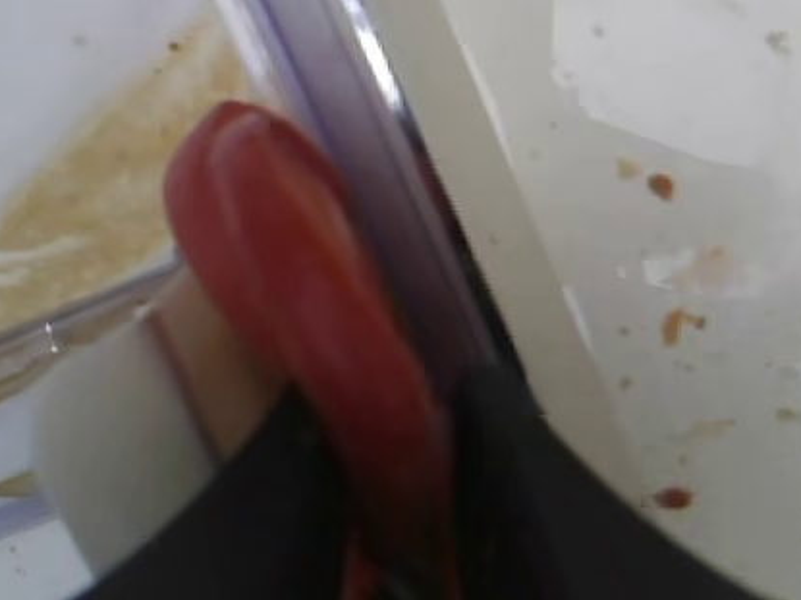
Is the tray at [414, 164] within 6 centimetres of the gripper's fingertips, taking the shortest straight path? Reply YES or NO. YES
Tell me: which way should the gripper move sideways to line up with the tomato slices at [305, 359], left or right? left
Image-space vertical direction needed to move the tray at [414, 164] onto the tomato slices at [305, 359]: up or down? down
